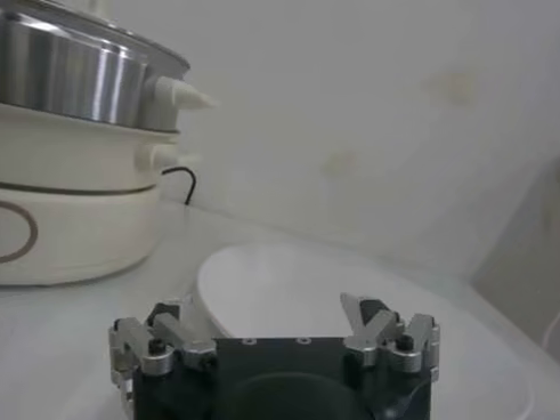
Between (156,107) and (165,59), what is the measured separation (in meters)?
0.043

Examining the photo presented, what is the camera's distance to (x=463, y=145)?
2.191 ft

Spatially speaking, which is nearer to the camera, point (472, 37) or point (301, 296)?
point (301, 296)

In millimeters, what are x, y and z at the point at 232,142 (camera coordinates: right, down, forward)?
(-89, -124, 687)

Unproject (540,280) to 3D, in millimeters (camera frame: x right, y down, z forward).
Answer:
(460, 125, 698)

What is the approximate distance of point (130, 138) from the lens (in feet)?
1.032

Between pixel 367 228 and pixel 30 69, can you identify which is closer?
pixel 30 69

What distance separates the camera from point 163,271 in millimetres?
402

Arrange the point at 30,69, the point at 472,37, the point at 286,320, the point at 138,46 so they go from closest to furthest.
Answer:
the point at 30,69
the point at 138,46
the point at 286,320
the point at 472,37

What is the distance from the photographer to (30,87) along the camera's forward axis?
250 mm

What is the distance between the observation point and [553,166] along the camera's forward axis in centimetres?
66.7

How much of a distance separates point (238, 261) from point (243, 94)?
1.210 feet

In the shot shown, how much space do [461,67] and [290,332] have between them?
547 millimetres

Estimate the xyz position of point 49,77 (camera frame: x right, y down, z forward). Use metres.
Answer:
(-0.165, -0.095, 0.256)

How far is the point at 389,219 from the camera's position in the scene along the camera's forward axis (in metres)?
0.694

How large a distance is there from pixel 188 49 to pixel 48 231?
49.4 centimetres

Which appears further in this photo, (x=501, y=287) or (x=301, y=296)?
(x=501, y=287)

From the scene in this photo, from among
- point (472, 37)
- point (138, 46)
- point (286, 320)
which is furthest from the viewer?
point (472, 37)

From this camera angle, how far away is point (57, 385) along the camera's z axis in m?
0.212

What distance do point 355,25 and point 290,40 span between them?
11.0 cm

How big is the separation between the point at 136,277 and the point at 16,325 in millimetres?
127

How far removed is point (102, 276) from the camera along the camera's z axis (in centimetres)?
35.0

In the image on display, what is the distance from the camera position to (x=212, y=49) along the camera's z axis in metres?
0.669
